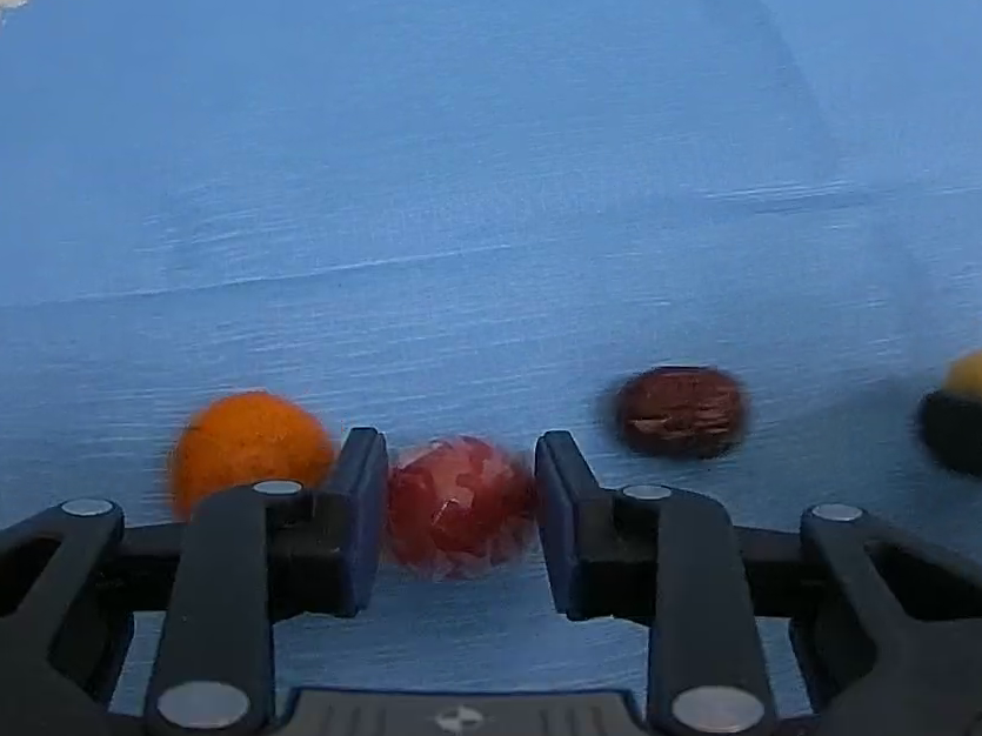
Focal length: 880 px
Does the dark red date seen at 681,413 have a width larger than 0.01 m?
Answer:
yes
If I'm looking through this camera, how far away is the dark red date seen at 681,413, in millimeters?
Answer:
The dark red date seen at 681,413 sits about 195 mm away.
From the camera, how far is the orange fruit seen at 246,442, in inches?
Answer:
The orange fruit seen at 246,442 sits about 6.7 in away.
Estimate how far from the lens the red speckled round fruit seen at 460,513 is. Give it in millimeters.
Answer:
I'd estimate 136 mm.
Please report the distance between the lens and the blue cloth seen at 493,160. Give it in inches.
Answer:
It's about 9.9 in away.
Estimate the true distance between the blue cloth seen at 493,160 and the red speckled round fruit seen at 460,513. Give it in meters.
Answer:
I get 0.134 m.
